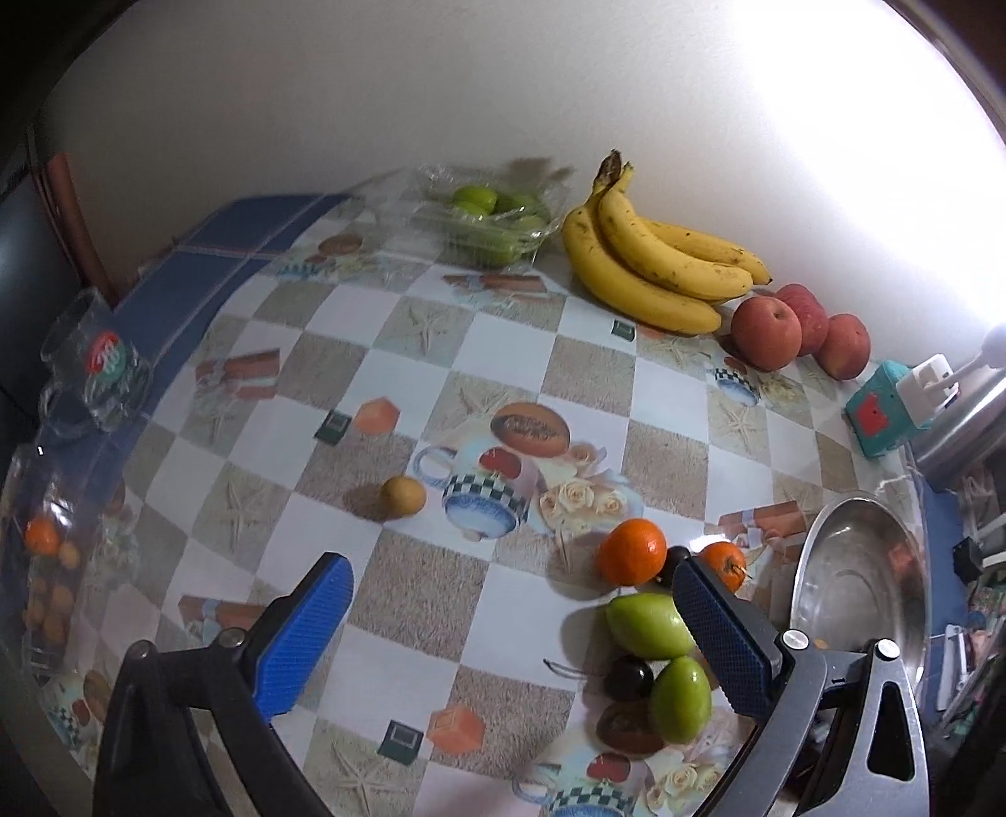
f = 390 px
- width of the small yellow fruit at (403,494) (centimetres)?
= 2.6
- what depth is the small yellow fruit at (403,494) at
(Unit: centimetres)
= 20.8
